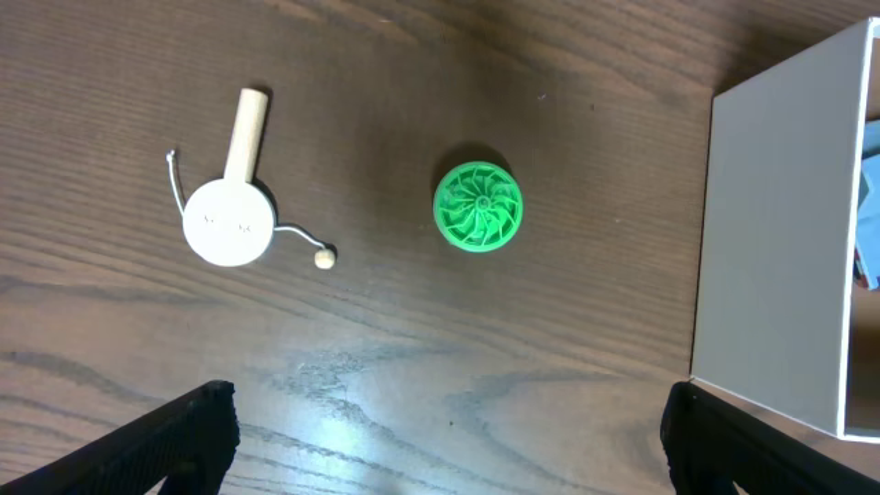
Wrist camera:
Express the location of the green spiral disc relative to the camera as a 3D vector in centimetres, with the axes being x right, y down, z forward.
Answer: (1.9, -2.9, 25.1)
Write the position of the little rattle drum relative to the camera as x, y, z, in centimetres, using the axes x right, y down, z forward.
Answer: (-12.3, -1.5, 25.7)
